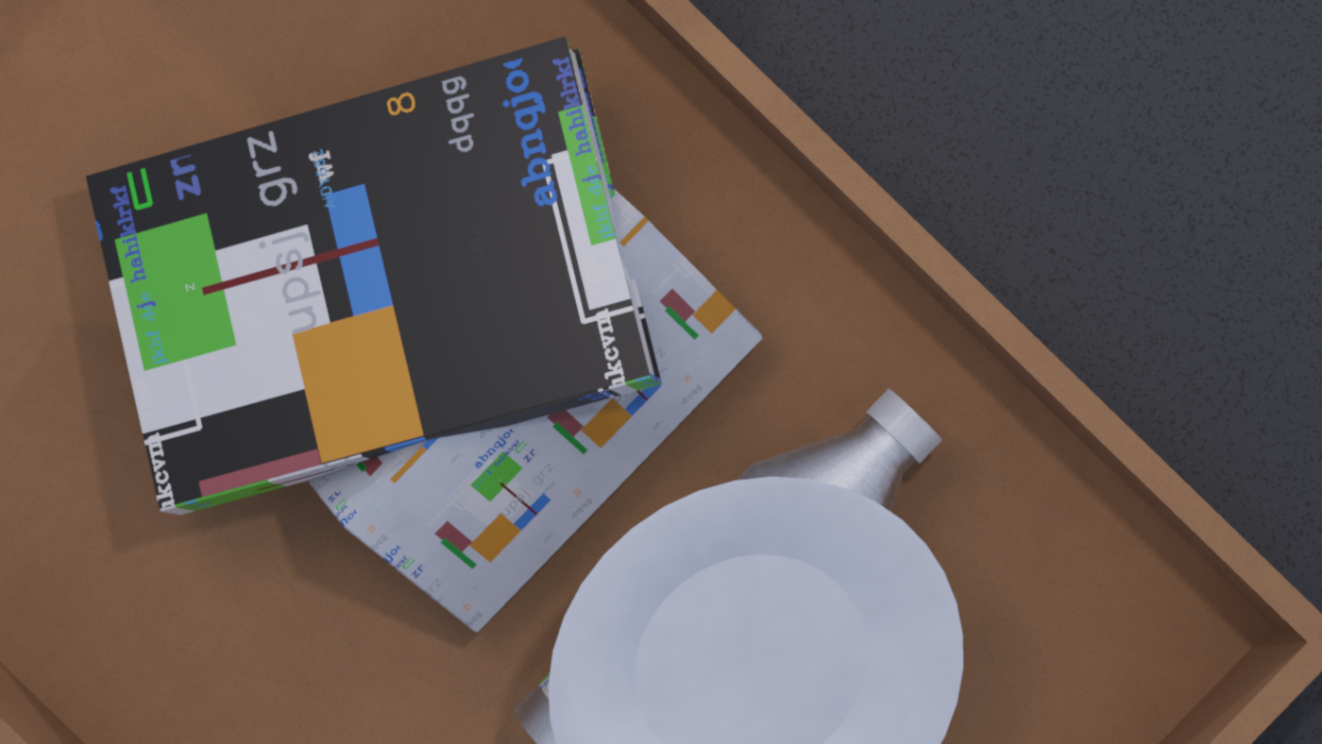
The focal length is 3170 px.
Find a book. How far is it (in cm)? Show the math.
Pixel: (371, 278)
Edges: (123, 343), (611, 210)
Size in the image = √((611 - 123)² + (343 - 210)²) = 506 px
Actual size ≈ 20.1 cm
Distance = focal length · actual size / size in the image = 3170 · 20.1 / 506 = 125.9 cm
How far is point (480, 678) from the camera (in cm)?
131.2
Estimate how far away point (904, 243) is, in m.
1.238
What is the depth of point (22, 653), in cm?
131.2
